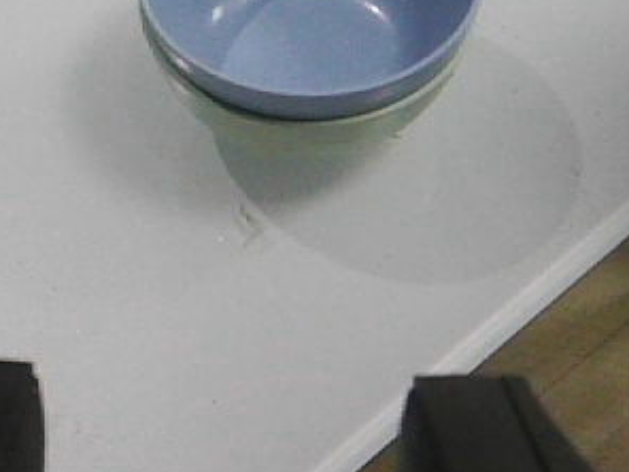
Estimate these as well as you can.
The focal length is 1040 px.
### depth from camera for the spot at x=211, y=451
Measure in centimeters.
37.4 centimeters

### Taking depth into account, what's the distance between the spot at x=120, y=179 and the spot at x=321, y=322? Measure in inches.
4.2 inches

